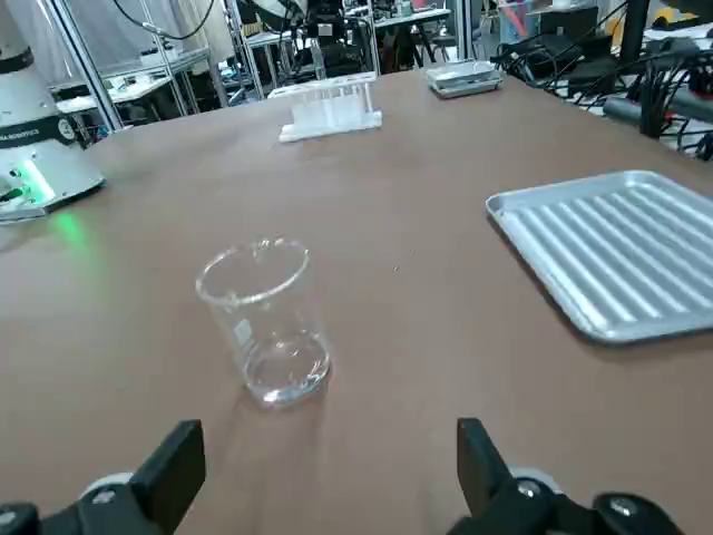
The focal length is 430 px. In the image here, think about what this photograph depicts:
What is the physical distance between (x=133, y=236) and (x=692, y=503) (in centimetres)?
66.6

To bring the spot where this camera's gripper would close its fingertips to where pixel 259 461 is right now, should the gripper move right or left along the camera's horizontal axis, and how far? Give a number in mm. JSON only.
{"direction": "left", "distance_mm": 56}

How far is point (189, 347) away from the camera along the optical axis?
0.39m

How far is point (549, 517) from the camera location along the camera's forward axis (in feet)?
0.29

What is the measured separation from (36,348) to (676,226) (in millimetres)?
642

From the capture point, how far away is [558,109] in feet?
2.60

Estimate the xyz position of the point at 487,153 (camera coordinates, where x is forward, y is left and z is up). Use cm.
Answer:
(66.9, -20.1, 18.1)

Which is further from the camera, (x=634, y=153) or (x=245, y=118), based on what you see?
(x=245, y=118)

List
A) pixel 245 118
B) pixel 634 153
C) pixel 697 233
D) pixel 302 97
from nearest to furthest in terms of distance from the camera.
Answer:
pixel 697 233 < pixel 634 153 < pixel 302 97 < pixel 245 118

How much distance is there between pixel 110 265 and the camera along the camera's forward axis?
55.7cm

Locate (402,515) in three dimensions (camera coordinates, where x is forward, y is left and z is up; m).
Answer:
(0.235, -0.025, -0.135)

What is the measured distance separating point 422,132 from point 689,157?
0.42 m

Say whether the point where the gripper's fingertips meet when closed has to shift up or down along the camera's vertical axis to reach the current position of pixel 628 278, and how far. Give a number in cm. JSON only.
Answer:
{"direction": "up", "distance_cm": 4.7}

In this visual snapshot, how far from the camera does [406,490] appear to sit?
24.6cm

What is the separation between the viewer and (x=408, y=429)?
11.03 inches

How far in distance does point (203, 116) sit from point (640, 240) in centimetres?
130.6

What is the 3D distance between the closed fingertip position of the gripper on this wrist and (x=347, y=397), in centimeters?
16.0

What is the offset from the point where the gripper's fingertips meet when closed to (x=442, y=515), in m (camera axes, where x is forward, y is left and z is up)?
(0.076, -0.054, -0.078)

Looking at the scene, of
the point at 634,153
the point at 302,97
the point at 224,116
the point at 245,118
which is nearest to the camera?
the point at 634,153

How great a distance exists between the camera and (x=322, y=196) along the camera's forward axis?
63.5 cm

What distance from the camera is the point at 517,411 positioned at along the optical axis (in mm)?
277

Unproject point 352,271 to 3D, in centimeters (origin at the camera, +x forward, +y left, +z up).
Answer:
(45.0, 0.6, -0.2)

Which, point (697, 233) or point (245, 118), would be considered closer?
point (697, 233)

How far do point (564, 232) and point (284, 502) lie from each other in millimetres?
357

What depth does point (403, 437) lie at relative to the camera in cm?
27.5

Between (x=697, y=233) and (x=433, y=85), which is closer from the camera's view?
(x=697, y=233)

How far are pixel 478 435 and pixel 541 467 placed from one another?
15.4 centimetres
